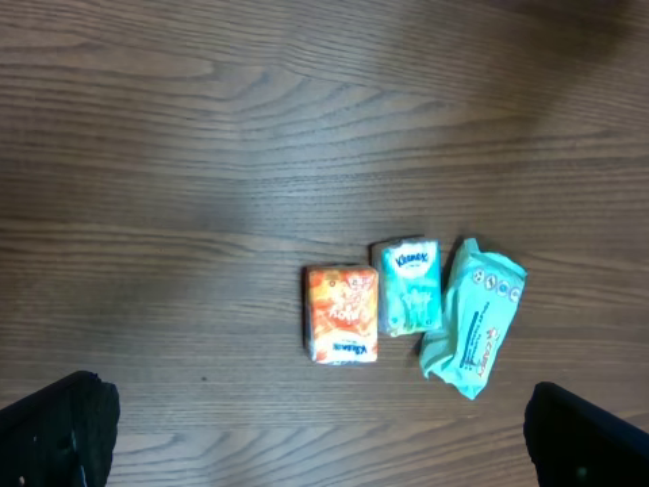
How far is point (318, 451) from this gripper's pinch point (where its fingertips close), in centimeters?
31.8

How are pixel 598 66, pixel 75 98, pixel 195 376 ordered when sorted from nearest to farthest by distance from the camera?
pixel 75 98 < pixel 195 376 < pixel 598 66

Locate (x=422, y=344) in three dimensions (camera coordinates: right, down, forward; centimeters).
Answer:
(8.5, 8.8, 38.5)

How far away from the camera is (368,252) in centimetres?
36.3

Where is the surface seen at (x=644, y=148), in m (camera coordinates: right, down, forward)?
(0.309, -0.092, 0.425)

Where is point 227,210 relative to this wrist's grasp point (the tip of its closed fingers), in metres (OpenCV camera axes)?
(-0.070, -0.059, 0.232)

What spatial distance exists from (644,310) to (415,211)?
286 millimetres

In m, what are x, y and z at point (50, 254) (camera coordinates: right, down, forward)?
(-0.189, 0.008, 0.299)

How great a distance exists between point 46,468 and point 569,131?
44.5 centimetres

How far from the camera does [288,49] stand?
32.2 cm

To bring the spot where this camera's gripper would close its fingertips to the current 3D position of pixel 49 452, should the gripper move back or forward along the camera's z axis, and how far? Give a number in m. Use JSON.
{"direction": "back", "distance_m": 0.019}

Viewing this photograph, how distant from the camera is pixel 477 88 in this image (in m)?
0.368

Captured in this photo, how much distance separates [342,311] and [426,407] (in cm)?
14.5

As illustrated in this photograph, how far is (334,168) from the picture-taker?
13.56 inches

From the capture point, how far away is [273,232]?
339mm

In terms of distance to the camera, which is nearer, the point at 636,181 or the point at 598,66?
the point at 598,66

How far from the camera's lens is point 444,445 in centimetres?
41.2

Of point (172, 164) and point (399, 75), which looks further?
point (399, 75)

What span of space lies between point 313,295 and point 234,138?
12.9 cm

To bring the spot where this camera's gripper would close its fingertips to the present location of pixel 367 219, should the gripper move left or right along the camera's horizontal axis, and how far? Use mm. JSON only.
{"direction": "right", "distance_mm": 37}

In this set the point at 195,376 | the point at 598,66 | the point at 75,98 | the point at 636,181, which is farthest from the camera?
the point at 636,181

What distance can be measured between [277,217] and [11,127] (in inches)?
7.33

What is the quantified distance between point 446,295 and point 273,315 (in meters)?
0.146

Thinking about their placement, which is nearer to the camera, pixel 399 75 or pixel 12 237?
pixel 12 237

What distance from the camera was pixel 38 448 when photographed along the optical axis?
0.241 ft

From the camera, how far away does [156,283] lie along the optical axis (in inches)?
12.63

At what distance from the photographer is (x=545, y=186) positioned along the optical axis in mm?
401
